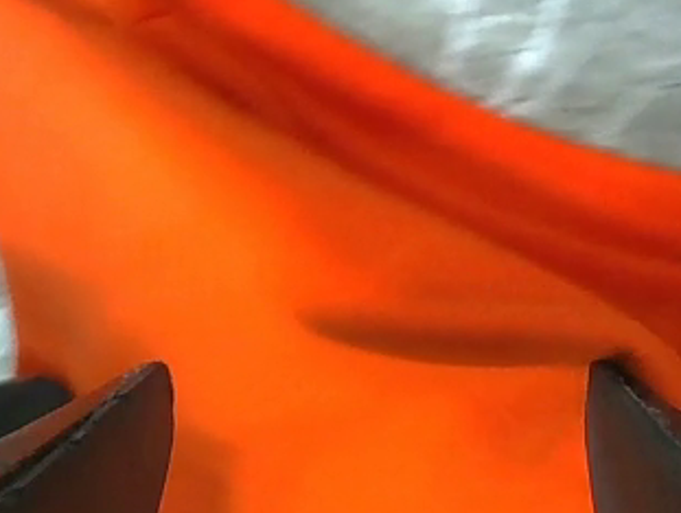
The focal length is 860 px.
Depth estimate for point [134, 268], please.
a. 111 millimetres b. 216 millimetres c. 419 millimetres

b

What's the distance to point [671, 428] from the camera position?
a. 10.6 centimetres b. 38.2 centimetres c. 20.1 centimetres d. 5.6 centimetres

a

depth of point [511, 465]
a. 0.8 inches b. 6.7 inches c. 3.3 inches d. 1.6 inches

b

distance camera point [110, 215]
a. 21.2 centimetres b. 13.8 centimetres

a

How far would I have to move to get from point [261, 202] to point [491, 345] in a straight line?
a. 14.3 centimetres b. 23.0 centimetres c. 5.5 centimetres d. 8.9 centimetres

c

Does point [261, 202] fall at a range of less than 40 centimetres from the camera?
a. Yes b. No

a

